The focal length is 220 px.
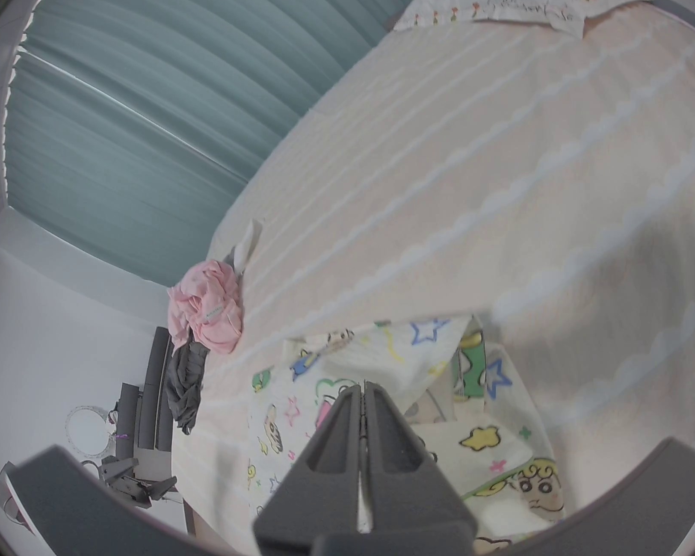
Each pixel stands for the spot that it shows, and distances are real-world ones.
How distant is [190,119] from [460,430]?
1.71 m

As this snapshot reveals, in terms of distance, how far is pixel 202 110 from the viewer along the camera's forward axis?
97.4 cm

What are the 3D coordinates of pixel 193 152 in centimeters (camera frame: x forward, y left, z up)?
(116.2, 101.8, 81.1)

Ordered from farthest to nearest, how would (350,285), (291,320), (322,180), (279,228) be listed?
(279,228) > (322,180) > (291,320) > (350,285)

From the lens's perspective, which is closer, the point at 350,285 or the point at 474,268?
the point at 474,268

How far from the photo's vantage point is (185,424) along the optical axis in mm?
489

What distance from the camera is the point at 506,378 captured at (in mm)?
112

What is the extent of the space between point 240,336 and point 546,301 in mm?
473

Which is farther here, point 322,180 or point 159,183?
point 159,183

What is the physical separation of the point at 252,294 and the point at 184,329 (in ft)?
0.97

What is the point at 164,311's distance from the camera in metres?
2.01

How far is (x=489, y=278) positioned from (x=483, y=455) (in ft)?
0.38

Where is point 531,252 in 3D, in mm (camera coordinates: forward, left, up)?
(126, -129, 17)

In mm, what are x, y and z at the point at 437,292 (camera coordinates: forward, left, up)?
(170, -72, -12)

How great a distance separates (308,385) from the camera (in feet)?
0.44

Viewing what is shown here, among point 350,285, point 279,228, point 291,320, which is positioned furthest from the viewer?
point 279,228

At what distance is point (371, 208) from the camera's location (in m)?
0.27

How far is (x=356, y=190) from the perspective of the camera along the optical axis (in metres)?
0.31

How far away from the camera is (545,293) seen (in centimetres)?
11.2

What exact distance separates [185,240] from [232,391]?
6.205 feet

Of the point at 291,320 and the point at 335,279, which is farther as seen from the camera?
the point at 291,320

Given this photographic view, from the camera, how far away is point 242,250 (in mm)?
547

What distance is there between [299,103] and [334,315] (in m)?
1.38
